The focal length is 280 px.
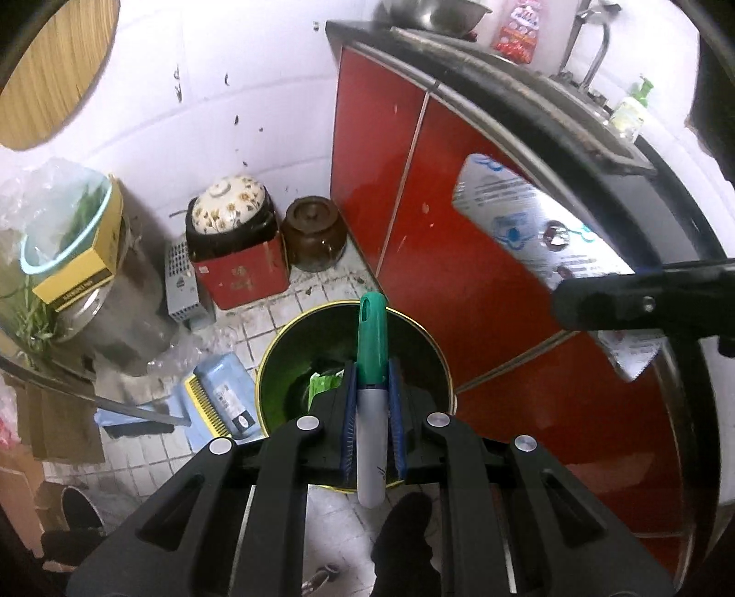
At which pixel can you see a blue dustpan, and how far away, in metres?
(225, 395), 0.687 metres

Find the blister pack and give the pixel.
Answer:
(518, 221)

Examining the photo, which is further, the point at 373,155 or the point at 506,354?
the point at 373,155

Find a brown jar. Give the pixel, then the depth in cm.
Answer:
[315,232], 78.8 cm

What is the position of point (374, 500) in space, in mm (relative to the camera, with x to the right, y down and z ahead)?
(3, 91, 104)

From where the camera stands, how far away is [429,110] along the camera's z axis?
36.2 cm

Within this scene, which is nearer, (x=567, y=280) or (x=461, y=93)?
(x=567, y=280)

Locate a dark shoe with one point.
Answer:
[404,528]

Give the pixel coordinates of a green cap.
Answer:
[371, 340]

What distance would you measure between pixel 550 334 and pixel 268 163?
825 millimetres

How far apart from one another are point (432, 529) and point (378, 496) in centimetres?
77.2

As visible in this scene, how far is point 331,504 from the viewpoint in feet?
2.004

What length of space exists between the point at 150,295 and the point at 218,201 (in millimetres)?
332

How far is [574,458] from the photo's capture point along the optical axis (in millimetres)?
294

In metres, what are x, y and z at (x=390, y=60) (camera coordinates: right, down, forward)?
(0.038, -0.416, 0.362)

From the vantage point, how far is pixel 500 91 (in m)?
0.216

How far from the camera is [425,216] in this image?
489 mm

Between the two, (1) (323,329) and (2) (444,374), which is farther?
(1) (323,329)

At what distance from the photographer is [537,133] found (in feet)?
0.635

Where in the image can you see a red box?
(243, 273)

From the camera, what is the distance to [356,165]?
67.2 centimetres

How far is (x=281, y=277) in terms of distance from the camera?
823 millimetres

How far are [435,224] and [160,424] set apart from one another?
2.984ft
